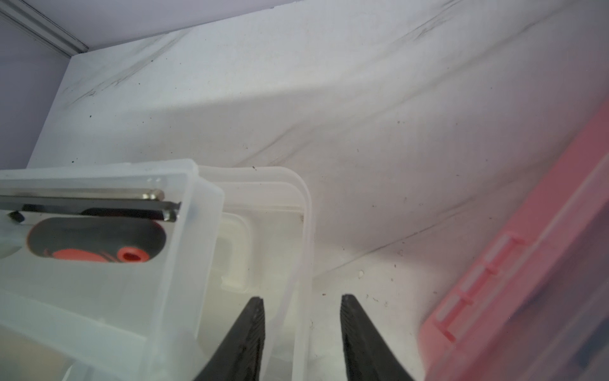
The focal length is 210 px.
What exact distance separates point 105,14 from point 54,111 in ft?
0.65

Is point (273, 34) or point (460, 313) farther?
point (273, 34)

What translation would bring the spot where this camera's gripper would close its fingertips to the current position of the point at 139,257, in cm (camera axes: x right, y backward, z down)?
(-7.9, -0.8, -1.9)

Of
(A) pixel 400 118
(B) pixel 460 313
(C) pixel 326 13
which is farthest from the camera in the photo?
(C) pixel 326 13

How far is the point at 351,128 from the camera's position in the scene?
0.20 m

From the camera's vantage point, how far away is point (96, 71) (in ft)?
1.24

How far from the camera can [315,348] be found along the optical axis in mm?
161

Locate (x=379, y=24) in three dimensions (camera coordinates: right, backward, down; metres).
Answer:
(0.078, -0.213, -0.152)

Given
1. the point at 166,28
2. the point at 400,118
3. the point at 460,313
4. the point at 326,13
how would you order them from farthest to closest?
the point at 166,28 > the point at 326,13 > the point at 400,118 > the point at 460,313

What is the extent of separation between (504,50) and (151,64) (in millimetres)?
430

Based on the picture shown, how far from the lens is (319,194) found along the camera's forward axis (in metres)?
0.19

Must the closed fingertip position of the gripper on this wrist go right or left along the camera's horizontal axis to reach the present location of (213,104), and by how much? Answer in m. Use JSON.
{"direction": "left", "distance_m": 0.109}

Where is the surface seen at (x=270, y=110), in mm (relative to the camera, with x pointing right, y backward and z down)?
(-34, -231, -78)

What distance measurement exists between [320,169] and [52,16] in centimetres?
54.1

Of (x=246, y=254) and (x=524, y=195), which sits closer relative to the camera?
(x=524, y=195)

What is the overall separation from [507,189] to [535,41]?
0.374ft

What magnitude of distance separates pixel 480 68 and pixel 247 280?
0.26m

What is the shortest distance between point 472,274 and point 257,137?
0.21 metres

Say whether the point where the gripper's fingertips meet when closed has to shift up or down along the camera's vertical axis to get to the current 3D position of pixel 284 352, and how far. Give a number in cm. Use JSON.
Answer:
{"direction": "down", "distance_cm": 7.0}

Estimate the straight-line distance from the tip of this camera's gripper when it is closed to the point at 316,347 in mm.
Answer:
91

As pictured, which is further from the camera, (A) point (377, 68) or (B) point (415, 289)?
(A) point (377, 68)

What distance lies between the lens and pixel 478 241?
14.6 cm

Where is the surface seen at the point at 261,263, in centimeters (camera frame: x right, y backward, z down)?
(-3.6, -19.2, 6.3)

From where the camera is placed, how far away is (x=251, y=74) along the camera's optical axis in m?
0.25

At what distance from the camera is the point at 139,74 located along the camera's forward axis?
33.1cm

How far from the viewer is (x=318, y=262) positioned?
17.6cm

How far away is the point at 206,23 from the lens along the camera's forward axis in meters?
0.31
